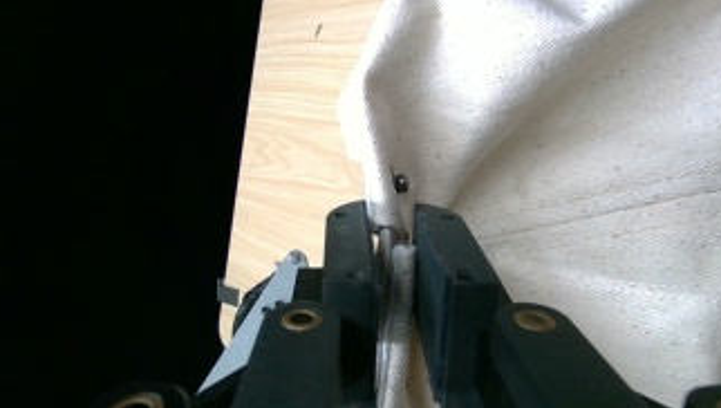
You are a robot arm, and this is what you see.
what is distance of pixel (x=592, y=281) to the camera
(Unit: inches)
about 7.8 inches
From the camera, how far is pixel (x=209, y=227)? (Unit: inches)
about 44.4 inches
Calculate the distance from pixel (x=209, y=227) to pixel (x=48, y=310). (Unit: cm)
about 36.3 centimeters
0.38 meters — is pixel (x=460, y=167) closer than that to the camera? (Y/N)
Y
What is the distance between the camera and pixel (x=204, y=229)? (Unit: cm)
about 112.0 centimeters
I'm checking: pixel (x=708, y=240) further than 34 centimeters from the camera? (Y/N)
N
